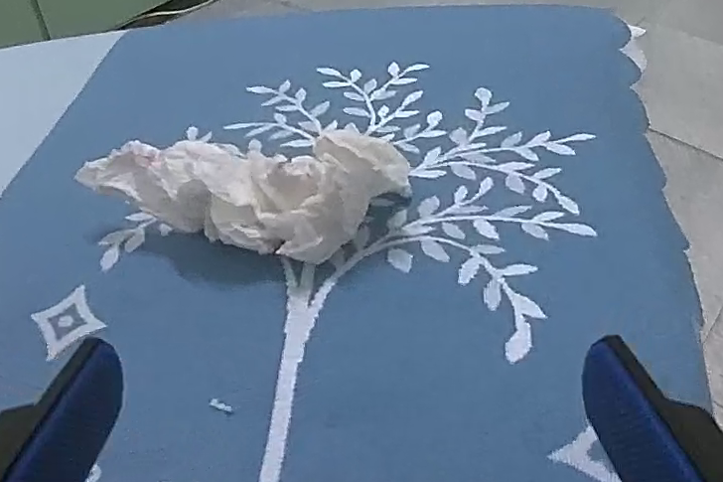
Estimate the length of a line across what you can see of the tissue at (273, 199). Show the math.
True span ≈ 10.1 cm
Edges: (139, 208), (409, 190)
Apparent span = √((409 - 139)² + (208 - 190)²) = 271 px
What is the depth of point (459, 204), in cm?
22.9
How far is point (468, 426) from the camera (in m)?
0.158
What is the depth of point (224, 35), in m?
0.378
